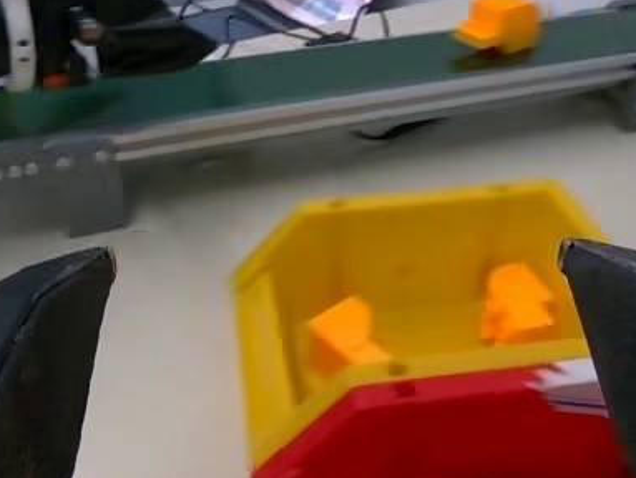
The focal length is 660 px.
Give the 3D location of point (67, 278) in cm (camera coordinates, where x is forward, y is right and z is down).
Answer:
(8.2, -3.2, 0.5)

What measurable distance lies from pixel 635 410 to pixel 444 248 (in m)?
0.278

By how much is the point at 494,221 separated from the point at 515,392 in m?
0.144

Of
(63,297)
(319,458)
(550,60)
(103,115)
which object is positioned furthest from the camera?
(550,60)

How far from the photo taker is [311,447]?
23.4 cm

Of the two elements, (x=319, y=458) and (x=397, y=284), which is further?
(x=397, y=284)

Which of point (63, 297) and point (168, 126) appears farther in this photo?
point (168, 126)

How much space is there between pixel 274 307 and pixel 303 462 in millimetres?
93

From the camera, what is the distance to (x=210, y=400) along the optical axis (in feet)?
1.089

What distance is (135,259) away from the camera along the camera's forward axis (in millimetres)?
415

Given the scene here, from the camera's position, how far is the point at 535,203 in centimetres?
35.9

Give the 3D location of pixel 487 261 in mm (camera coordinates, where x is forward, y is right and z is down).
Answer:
(373, 94, 12)

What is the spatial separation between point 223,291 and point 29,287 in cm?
32.0

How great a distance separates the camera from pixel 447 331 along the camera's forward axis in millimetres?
368

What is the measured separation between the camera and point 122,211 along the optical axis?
42.9cm

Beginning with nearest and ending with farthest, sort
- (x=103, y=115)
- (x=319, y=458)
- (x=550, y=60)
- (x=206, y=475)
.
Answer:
(x=319, y=458) < (x=206, y=475) < (x=103, y=115) < (x=550, y=60)

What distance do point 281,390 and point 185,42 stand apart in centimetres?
27.0

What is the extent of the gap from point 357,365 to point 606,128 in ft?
1.410

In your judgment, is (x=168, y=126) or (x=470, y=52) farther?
(x=470, y=52)

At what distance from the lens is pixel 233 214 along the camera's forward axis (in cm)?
45.5

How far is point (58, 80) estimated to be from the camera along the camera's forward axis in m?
0.369

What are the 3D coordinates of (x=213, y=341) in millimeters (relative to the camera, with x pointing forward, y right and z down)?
(362, -58, 56)

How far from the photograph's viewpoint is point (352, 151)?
20.59 inches
